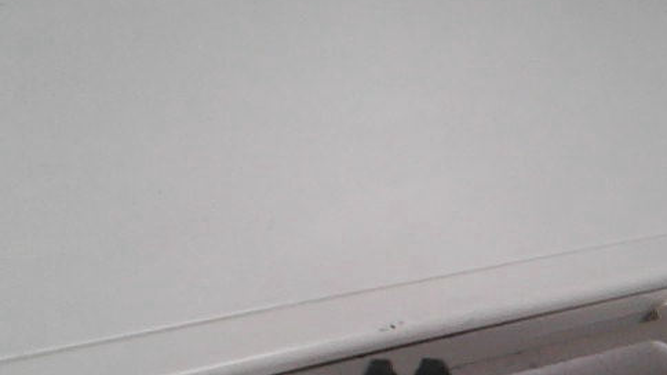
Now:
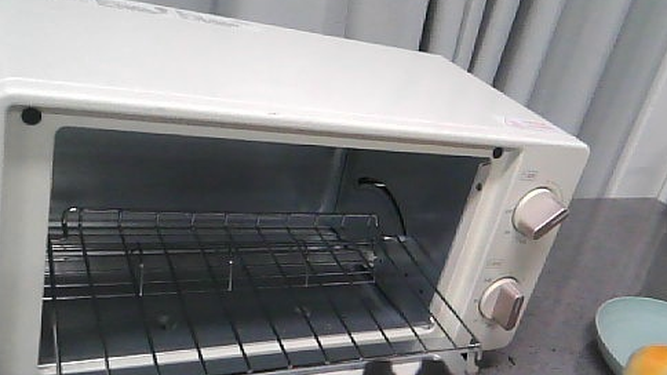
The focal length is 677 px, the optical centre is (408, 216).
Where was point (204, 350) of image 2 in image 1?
out of view
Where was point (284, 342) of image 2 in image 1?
out of view
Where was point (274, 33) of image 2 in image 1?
out of view
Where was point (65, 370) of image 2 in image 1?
out of view
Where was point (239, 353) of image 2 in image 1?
out of view
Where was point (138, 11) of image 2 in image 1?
out of view
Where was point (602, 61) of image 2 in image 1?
out of view
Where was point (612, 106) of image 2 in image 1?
out of view
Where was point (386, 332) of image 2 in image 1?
out of view
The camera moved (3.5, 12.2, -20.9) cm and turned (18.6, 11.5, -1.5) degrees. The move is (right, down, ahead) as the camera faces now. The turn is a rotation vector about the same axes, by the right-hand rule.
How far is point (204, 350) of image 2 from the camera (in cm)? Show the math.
In image 1: out of view, so can't triangulate
Depth by eye ≈ 42.4 cm
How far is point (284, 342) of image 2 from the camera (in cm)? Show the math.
In image 1: out of view, so can't triangulate
Depth by eye ≈ 45.2 cm
